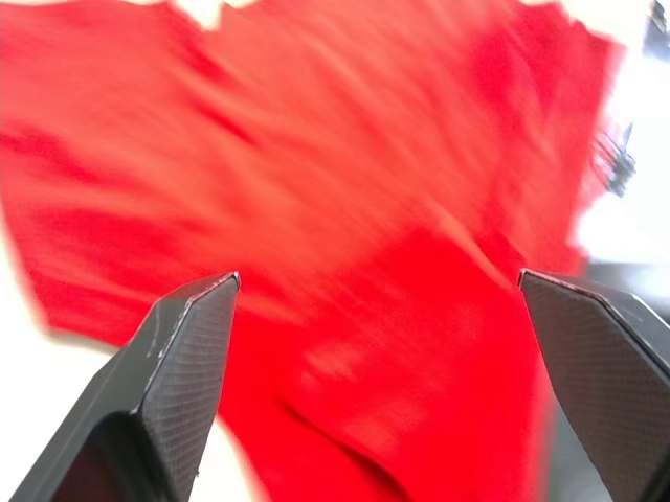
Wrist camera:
1. depth from camera for the t-shirt at 366,208
21.4 centimeters.
2. How far is the t-shirt at 366,208 away from the surface at 280,108?
8.7 centimeters.
3. How far does the surface at 474,208 lie from the point of view of this shot?
22.6 centimeters.
4. Checking: how far is the surface at 280,108 from my camera right now?
24.7 centimeters.
5. What's the depth of the surface at 415,205 in this frame?
21.9 centimeters.
6. From this vantage point, how far off is the surface at 70,52?
24.2 centimeters.
7. How far is the surface at 161,29 from me, looking through this camera?
26.3 centimeters.
